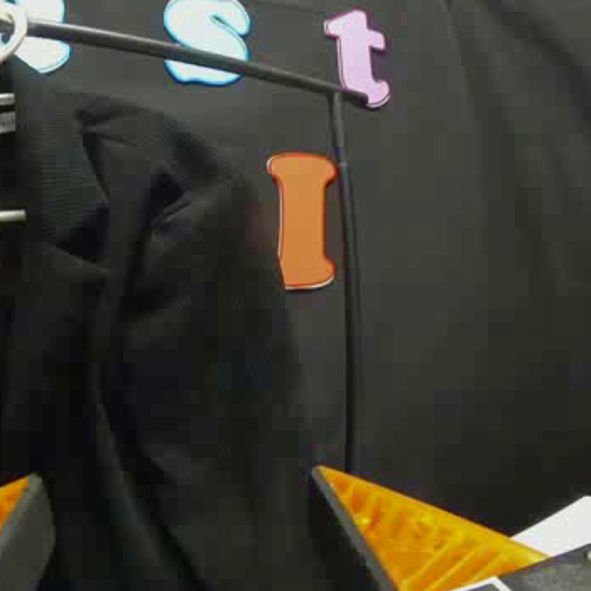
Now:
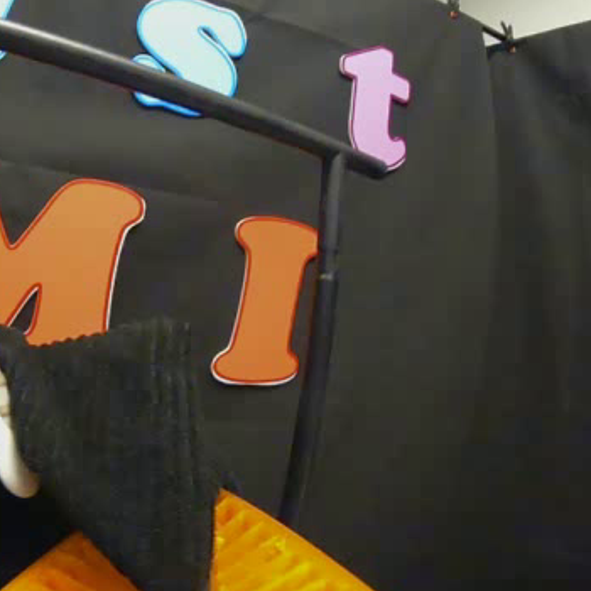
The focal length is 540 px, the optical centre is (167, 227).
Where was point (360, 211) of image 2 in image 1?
[362, 139]
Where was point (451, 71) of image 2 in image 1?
[417, 22]
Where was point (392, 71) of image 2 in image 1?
[367, 28]
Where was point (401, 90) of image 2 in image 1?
[377, 41]
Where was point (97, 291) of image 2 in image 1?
hidden
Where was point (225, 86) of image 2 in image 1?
[240, 56]
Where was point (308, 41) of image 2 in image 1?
[296, 14]
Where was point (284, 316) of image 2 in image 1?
[316, 229]
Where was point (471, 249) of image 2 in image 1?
[458, 163]
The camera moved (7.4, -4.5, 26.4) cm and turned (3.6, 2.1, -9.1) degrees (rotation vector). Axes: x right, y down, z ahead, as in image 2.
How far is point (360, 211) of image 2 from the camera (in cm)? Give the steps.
Same point in image 1: (362, 139)
Lens distortion: too large to triangulate
Estimated depth ≈ 95.1 cm
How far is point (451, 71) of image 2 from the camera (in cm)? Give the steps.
Same point in image 1: (417, 22)
Lens distortion: too large to triangulate
Estimated depth ≈ 108.2 cm
